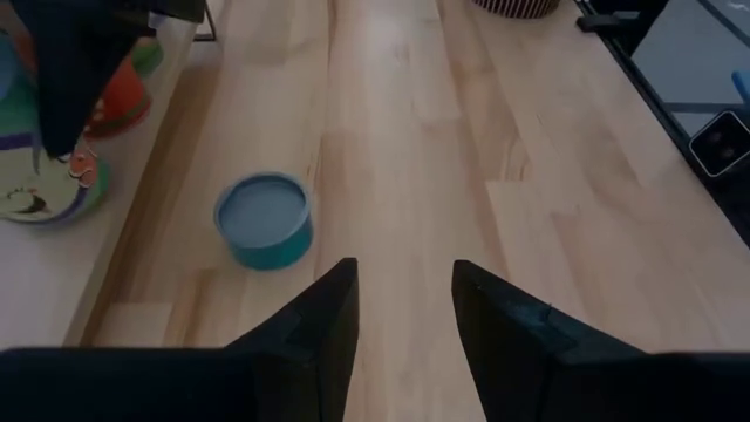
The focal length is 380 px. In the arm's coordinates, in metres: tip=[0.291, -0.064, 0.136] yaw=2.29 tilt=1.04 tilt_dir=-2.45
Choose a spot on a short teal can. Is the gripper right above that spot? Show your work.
Short teal can: at (264, 220)
Going straight down, the gripper lands at: (385, 403)
Gap right in the image ~ -0.082 m
Gap up in the image ~ 0.104 m
Image right, in the arm's axes = (cos(yaw), sin(yaw)) = (cos(2.29), sin(2.29)) = (-0.659, 0.752)
Image up, in the arm's axes = (-sin(yaw), cos(yaw)) = (-0.752, -0.659)
Move = gap right * image right + gap up * image up = -0.082 * (-0.659, 0.752) + 0.104 * (-0.752, -0.659) = (-0.024, -0.130) m
Target = tip + move = (0.291, -0.064) + (-0.024, -0.130) = (0.267, -0.194) m
Length of the move = sqrt((-0.024)**2 + (-0.130)**2) = 0.132 m
Lined up (within 0.02 m)? 0.132 >= 0.02, so no
